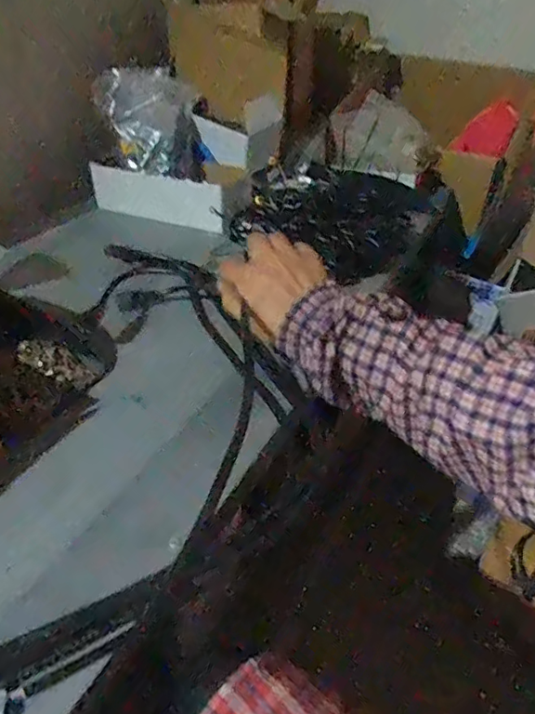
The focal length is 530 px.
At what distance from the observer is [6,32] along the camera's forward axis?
1005 mm

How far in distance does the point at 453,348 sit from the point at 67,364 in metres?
0.43

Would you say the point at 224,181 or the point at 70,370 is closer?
the point at 70,370

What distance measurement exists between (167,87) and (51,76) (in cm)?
24.7

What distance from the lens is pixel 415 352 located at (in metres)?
0.41

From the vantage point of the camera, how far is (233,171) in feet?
3.33

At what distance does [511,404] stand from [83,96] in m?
1.03

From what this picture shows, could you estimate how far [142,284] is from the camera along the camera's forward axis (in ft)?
2.44

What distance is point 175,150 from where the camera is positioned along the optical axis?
3.268 ft

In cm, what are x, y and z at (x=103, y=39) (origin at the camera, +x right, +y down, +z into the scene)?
(-32.0, -62.0, 102.8)

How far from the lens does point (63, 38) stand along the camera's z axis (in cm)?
102.9

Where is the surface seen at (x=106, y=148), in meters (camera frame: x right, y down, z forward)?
(-0.313, -0.405, 1.023)

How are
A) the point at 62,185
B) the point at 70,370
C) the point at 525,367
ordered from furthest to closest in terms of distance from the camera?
the point at 62,185
the point at 70,370
the point at 525,367

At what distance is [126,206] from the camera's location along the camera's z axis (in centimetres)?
102.1

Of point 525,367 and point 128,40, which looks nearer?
point 525,367

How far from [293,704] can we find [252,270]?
346mm

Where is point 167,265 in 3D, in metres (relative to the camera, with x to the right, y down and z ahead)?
(-0.149, -0.137, 0.786)

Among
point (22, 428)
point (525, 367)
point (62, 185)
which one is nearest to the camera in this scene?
point (525, 367)

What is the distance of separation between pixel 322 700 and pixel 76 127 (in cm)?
105.6

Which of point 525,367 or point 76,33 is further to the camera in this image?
point 76,33

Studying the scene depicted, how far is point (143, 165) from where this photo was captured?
99.1cm

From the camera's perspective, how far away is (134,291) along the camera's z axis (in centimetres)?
73.6
